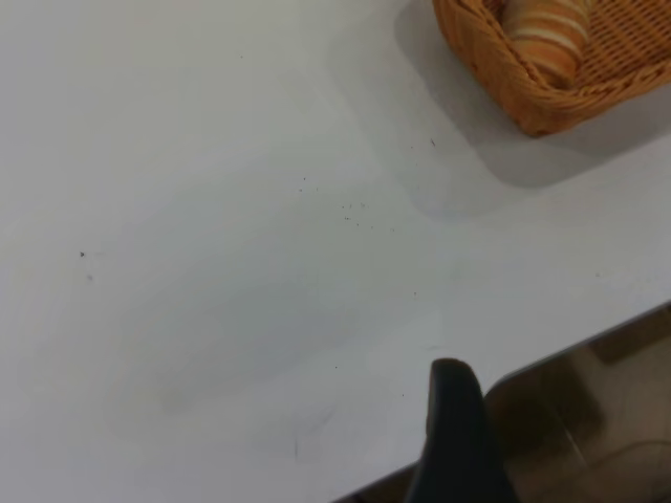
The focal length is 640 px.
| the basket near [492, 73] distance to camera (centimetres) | 46.0 |
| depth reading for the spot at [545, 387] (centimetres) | 45.5 |
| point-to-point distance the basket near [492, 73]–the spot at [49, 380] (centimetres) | 36.9 |
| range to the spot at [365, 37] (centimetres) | 53.7 |
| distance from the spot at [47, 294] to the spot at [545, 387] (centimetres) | 35.4 |
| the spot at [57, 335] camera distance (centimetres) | 44.0 |
